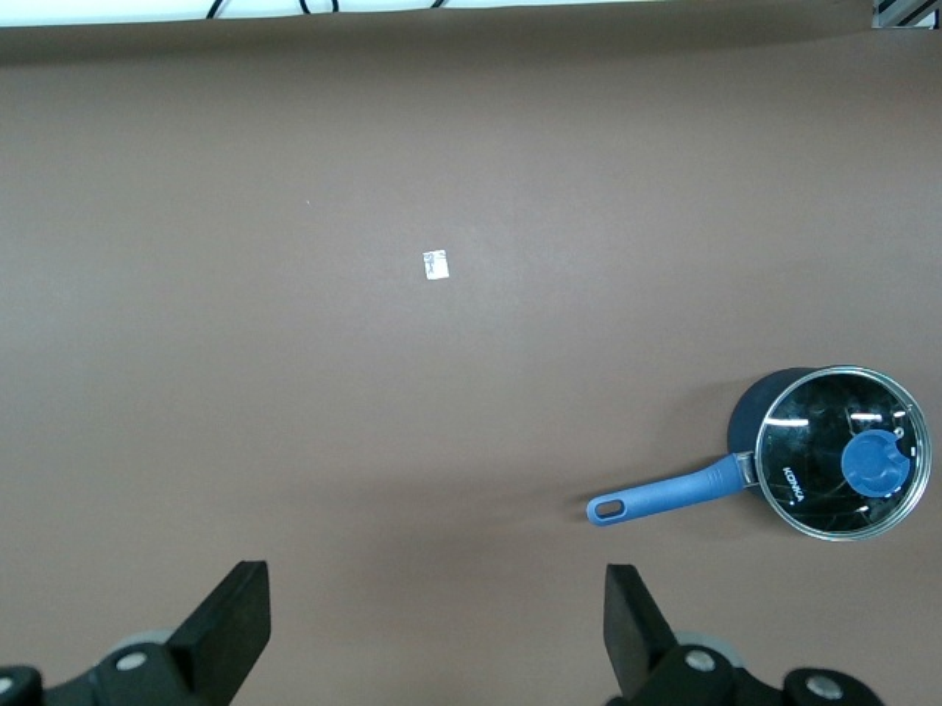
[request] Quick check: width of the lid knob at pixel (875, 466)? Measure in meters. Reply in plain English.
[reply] The lid knob at pixel (875, 466): about 0.053 metres.
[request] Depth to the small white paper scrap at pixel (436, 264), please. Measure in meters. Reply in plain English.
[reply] That's 0.634 metres.
